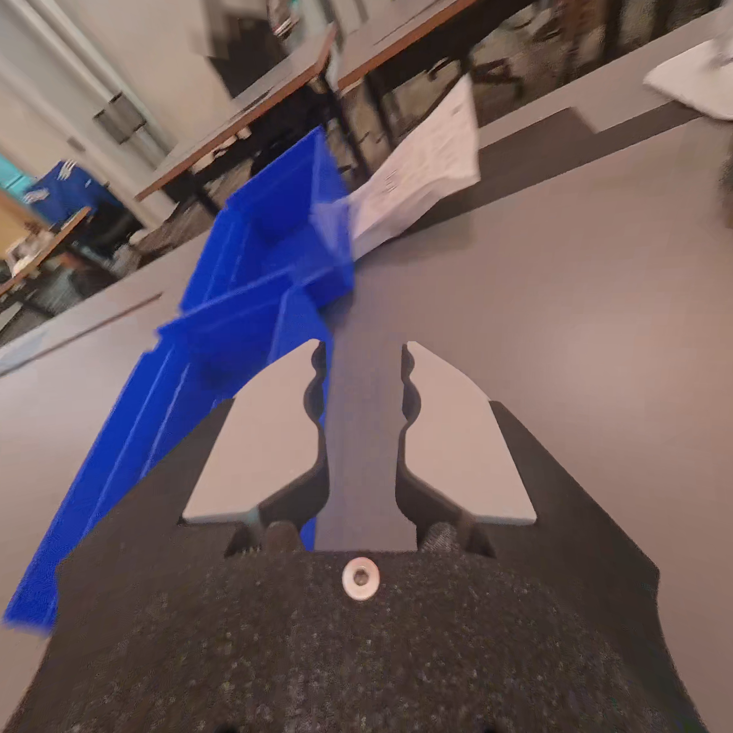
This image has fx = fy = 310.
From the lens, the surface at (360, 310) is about thirty-eight centimetres away.
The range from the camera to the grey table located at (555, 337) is twenty-five centimetres.
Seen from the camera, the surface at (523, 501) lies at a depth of seven centimetres.
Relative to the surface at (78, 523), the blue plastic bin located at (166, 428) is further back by eight centimetres.
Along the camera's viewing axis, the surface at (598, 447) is twenty centimetres out.
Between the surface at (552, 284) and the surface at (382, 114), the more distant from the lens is the surface at (382, 114).
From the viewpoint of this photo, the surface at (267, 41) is one hundred seventy-nine centimetres away.
